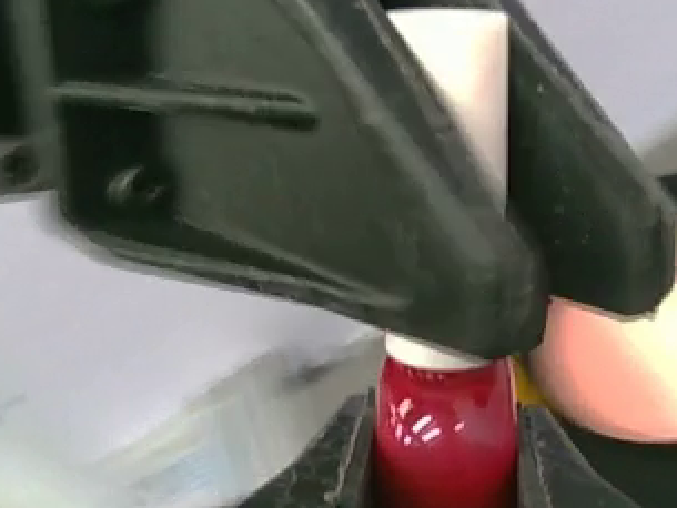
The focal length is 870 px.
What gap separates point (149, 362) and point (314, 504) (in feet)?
2.553

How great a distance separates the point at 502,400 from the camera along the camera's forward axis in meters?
0.119

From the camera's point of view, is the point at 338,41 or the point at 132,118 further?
the point at 132,118

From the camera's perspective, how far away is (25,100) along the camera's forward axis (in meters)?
0.143

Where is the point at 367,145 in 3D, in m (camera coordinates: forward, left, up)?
(0.103, -0.004, 0.012)

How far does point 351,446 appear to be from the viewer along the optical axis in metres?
0.118

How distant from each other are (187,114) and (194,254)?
0.062 ft

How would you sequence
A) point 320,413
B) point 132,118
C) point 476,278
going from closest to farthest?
point 476,278
point 132,118
point 320,413

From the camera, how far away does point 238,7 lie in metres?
0.110

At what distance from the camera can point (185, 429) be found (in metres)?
0.858

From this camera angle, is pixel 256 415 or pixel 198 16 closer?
pixel 198 16

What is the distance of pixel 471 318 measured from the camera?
0.099m

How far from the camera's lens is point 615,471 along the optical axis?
0.568m

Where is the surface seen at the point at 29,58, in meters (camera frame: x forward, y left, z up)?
(0.130, 0.042, 0.027)

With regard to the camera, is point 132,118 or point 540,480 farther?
point 132,118

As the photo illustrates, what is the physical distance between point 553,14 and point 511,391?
749 mm

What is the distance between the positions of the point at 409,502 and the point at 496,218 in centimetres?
4.3

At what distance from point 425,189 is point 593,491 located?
40mm

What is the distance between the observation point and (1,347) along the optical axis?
791mm

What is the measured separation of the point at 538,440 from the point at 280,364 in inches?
29.40

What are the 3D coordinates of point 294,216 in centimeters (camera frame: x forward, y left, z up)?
(11.1, 0.5, 0.5)

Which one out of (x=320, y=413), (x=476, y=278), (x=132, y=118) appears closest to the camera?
(x=476, y=278)

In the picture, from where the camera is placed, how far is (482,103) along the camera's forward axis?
0.106 metres
